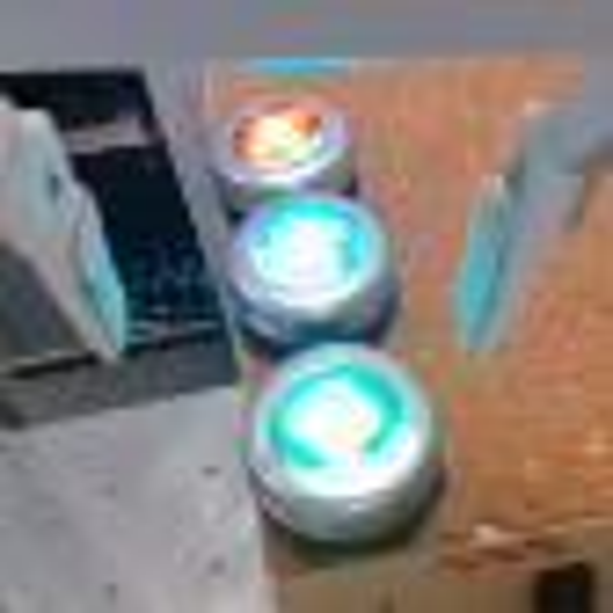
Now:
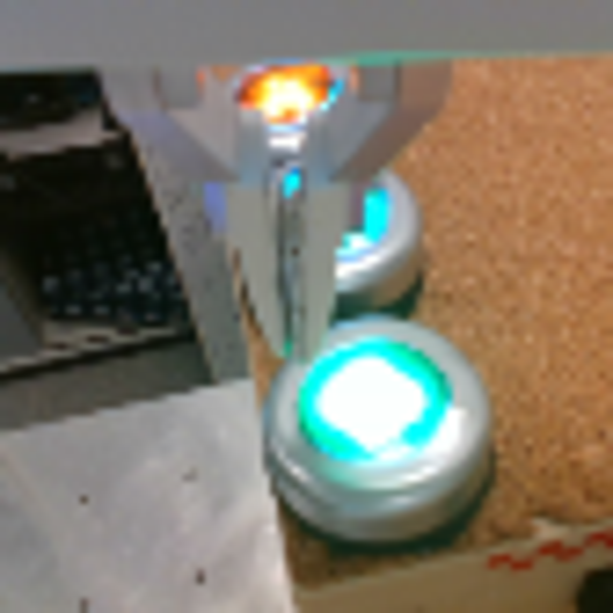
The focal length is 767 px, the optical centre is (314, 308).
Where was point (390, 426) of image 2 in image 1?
[347, 442]
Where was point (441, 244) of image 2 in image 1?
[417, 273]
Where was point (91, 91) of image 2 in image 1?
[131, 91]
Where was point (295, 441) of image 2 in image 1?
[267, 452]
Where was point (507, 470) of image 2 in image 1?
[455, 481]
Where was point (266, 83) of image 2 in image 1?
[260, 122]
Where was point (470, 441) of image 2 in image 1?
[419, 455]
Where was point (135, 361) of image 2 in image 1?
[169, 354]
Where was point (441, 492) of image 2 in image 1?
[392, 499]
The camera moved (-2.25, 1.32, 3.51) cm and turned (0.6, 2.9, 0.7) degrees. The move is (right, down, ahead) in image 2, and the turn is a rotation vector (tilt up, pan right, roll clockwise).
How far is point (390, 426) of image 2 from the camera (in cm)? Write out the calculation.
In image 1: (347, 442)
Lens distortion: small
Without the rotation = (347, 442) rotated by (-0.6, -2.9, -0.7) degrees = (310, 450)
Disparity in x = 310 − 390 = -80 px
Pixels from centre = 310 − 314 = -4 px
Depth = (focal length × move right − pixels from centre × move ahead) ÷ disparity = (767 × (-2.25) − (-4) × 3.51) ÷ (-80) = (-1725.75 − (-14.04)) ÷ (-80) = -1711.71 ÷ (-80) = 21.4 cm
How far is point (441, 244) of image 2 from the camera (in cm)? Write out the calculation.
In image 1: (417, 273)
Lens distortion: small
Without the rotation = (417, 273) rotated by (-0.6, -2.9, -0.7) degrees = (377, 280)
Disparity in x = 377 − 441 = -64 px
Pixels from centre = 377 − 314 = 63 px
Depth = (focal length × move right − pixels from centre × move ahead) ÷ disparity = (767 × (-2.25) − 63 × 3.51) ÷ (-64) = (-1725.75 − 221.13) ÷ (-64) = -1946.88 ÷ (-64) = 30.4 cm
